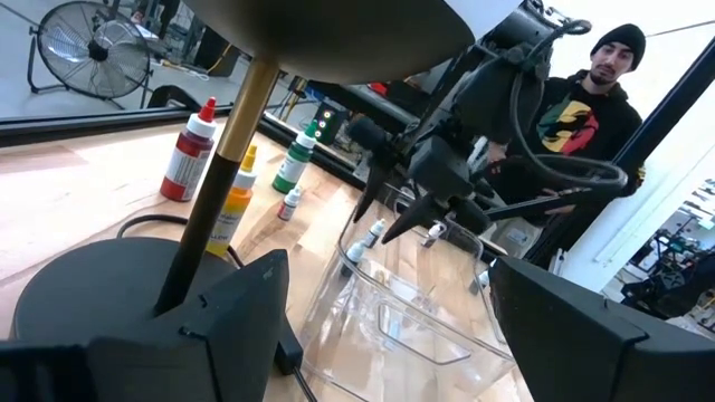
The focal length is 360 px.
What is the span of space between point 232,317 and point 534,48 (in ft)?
0.982

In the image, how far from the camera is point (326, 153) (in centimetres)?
82.9

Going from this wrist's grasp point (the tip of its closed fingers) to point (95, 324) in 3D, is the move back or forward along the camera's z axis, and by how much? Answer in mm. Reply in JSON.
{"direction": "forward", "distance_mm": 102}

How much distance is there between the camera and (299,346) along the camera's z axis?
11.43 inches

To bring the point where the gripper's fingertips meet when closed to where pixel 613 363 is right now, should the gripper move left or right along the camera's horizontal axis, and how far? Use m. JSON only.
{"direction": "right", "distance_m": 0.034}

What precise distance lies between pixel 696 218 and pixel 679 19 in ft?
4.551

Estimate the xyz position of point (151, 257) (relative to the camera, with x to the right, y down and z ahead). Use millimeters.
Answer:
(-160, 40, 274)

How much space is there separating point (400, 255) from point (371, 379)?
0.208 metres

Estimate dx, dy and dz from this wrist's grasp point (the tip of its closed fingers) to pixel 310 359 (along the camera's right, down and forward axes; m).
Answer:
(-0.053, 0.111, 0.194)

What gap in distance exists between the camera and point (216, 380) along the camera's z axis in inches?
2.44

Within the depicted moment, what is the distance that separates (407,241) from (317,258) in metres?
0.142

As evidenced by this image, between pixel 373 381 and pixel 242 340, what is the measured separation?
0.270 metres

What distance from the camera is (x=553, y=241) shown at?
2.539 feet

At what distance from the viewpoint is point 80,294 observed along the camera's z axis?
22.3cm

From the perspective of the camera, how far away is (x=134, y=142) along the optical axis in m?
0.486

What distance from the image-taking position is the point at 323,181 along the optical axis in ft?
2.339

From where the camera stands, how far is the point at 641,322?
65 millimetres

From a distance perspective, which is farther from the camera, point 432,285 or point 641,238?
point 641,238

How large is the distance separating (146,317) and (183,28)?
3322 mm

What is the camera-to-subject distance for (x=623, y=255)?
245.6cm

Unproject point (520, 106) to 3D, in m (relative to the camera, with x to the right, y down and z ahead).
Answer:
(0.133, -0.082, 0.300)

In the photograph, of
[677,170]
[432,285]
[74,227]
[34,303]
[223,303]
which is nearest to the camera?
[223,303]

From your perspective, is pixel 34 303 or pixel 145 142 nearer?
pixel 34 303

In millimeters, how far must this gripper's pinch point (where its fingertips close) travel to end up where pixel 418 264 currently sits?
395

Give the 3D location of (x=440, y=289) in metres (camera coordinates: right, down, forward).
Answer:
(0.102, 0.108, 0.462)

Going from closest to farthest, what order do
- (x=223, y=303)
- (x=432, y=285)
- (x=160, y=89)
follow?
(x=223, y=303)
(x=432, y=285)
(x=160, y=89)

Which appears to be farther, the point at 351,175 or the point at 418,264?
the point at 351,175
